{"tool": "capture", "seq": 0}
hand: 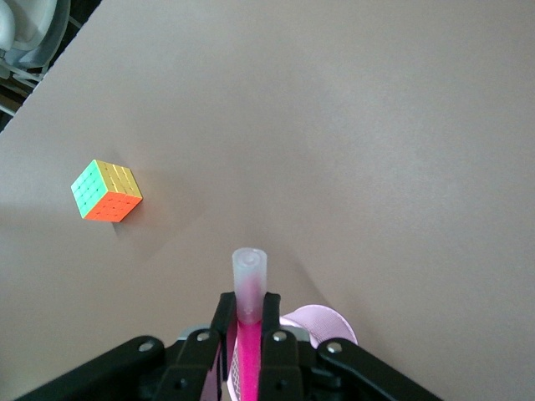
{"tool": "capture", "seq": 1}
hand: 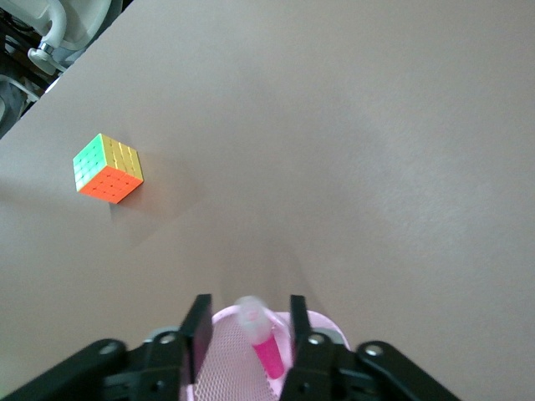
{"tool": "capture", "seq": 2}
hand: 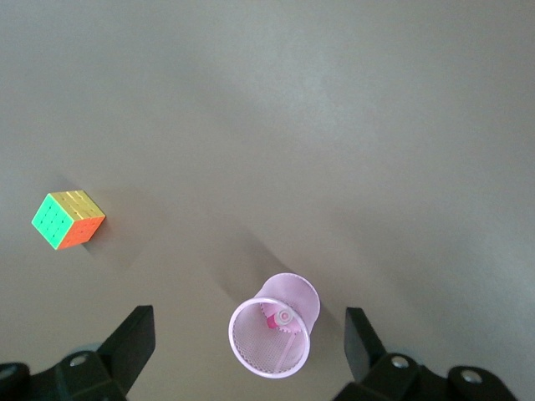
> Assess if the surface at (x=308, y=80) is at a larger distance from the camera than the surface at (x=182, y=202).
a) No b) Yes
a)
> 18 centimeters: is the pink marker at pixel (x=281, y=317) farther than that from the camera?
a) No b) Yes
b)
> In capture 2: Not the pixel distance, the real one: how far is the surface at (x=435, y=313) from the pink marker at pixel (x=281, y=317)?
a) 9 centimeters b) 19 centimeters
b)
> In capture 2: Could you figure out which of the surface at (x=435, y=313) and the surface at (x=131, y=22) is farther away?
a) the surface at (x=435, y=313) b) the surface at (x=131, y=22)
b)
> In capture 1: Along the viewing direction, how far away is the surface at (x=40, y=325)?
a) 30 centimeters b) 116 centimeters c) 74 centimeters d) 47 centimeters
d)
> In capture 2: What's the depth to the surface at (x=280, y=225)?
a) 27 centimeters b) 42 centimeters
b)
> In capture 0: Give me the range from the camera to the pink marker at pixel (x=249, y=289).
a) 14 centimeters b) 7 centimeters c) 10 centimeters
a)
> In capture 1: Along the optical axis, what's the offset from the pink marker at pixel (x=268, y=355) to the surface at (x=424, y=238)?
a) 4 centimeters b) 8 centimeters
a)
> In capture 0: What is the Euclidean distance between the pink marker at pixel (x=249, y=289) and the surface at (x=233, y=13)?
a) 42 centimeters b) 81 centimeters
a)
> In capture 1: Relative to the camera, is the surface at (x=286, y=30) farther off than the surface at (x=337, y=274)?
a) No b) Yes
b)
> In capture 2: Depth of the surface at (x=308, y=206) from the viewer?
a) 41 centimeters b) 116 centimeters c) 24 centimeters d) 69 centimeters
a)
